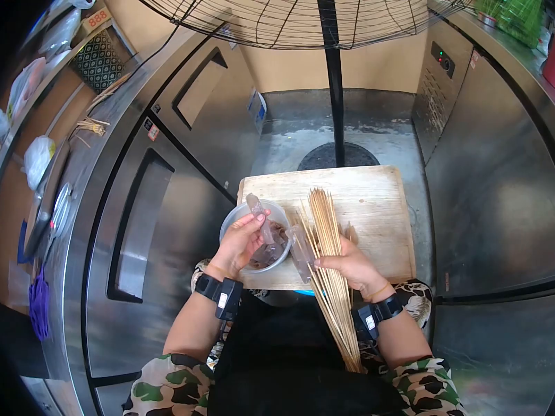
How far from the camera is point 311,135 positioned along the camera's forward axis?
1147 mm

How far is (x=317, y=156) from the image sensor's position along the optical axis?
3.436 feet

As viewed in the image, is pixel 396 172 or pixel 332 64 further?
pixel 396 172

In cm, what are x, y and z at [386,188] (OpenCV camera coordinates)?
(30.5, -5.7, 54.2)

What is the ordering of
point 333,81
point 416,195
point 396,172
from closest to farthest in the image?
1. point 333,81
2. point 396,172
3. point 416,195

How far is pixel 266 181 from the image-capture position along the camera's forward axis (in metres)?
0.645

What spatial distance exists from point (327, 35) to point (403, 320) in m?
0.600

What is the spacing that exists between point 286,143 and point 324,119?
259mm

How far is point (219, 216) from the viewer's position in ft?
2.247

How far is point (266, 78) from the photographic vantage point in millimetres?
918

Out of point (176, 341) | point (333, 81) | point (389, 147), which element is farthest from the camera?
point (389, 147)

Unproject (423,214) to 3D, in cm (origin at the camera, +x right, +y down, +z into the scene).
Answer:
(69.4, 2.8, 85.0)

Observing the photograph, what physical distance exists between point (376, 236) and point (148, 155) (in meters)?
0.577

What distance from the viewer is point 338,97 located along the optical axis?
21.40 inches

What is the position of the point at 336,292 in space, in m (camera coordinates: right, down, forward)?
(0.105, 0.154, 0.357)

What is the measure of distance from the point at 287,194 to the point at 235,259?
29.6cm

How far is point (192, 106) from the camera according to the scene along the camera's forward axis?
1.640 feet

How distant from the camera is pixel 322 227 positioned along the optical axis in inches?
15.43

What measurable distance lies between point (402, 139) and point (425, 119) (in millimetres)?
295

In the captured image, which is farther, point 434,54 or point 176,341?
point 434,54

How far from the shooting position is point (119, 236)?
32.4 centimetres

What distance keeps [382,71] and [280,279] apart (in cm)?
99.1

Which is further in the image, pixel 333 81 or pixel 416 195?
pixel 416 195
